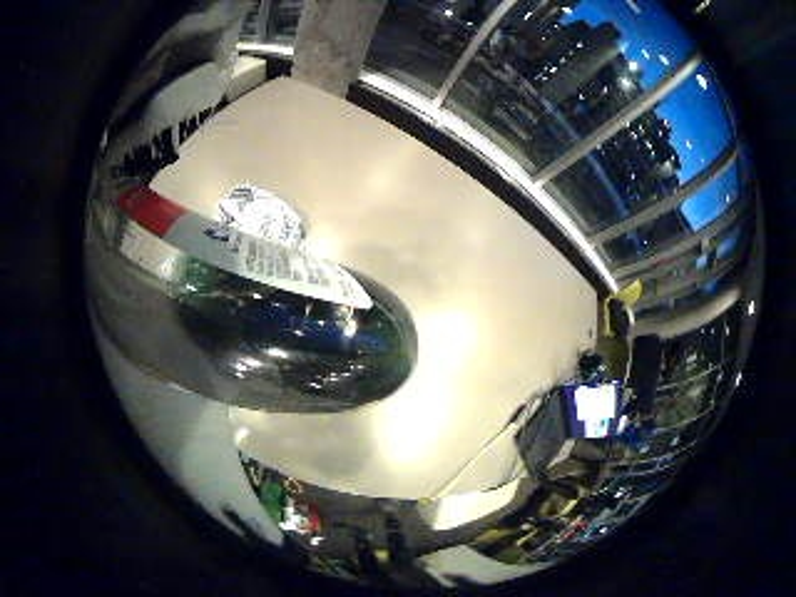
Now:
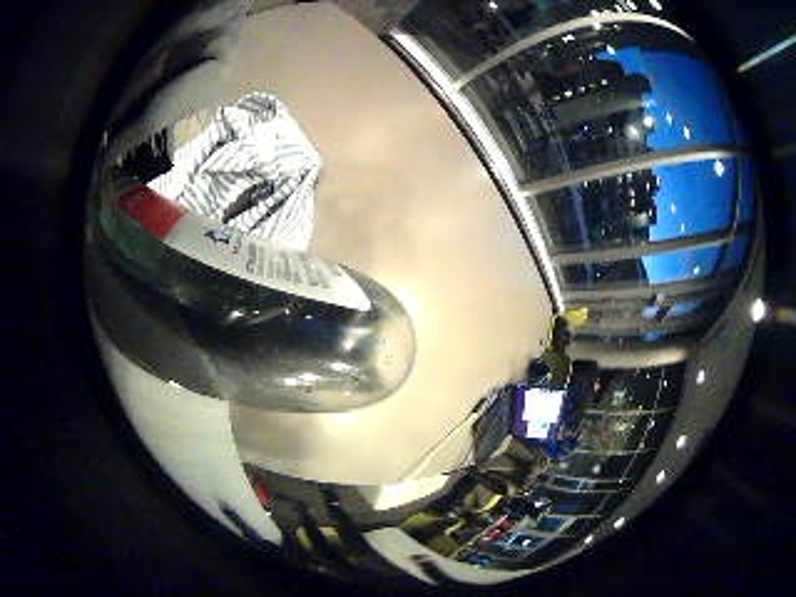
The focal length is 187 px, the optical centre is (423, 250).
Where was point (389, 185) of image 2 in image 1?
[370, 220]
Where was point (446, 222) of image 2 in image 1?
[436, 237]
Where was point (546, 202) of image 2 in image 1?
[566, 184]
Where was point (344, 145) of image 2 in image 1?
[325, 199]
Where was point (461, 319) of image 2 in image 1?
[474, 327]
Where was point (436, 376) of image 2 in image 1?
[454, 388]
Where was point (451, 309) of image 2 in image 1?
[459, 319]
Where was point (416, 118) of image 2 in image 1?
[386, 154]
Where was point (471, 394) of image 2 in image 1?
[508, 403]
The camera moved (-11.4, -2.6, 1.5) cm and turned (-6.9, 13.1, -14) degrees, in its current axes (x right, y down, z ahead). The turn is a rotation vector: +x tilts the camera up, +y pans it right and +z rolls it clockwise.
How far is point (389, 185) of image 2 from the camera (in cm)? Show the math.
Match in image 1: (370, 220)
Lens distortion: small
With the camera's turn undone = (370, 220) rotated by (6.9, -13.1, 14) degrees = (331, 173)
Disparity in x = 331 − 389 = -58 px
Pixels from centre = 331 − 423 = -92 px
Depth = (focal length × move right − pixels from centre × move ahead) ÷ disparity = (187 × (-11.4) − (-92) × 1.5) ÷ (-58) = (-2131.8 − (-138)) ÷ (-58) = -1993.8 ÷ (-58) = 34.4 cm
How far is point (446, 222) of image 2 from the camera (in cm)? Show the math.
Match in image 1: (436, 237)
Lens distortion: small
With the camera's turn undone = (436, 237) rotated by (6.9, -13.1, 14) degrees = (399, 212)
Disparity in x = 399 − 446 = -47 px
Pixels from centre = 399 − 423 = -24 px
Depth = (focal length × move right − pixels from centre × move ahead) ÷ disparity = (187 × (-11.4) − (-24) × 1.5) ÷ (-47) = (-2131.8 − (-36)) ÷ (-47) = -2095.8 ÷ (-47) = 44.6 cm
